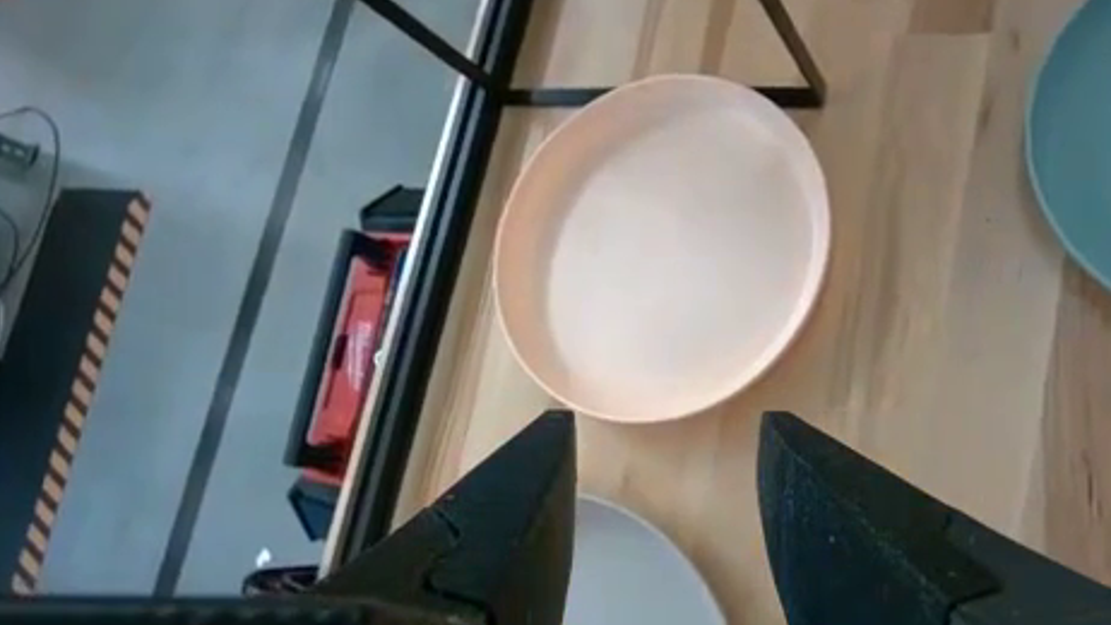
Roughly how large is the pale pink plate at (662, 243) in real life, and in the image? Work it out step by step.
Physical size ≈ 18.4 cm
Opposite edges: (661, 78), (661, 419)
Size in the image = 419 - 78 = 341 px
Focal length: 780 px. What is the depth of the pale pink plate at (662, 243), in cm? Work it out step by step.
Distance = focal length * physical size / size in the image = 780 * 18.4 / 341 = 42.1 cm
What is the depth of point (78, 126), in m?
2.455
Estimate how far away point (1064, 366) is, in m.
0.319
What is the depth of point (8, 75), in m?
2.752
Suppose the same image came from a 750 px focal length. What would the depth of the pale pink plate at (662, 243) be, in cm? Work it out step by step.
Distance = focal length * physical size / size in the image = 750 * 18.4 / 341 = 40.5 cm
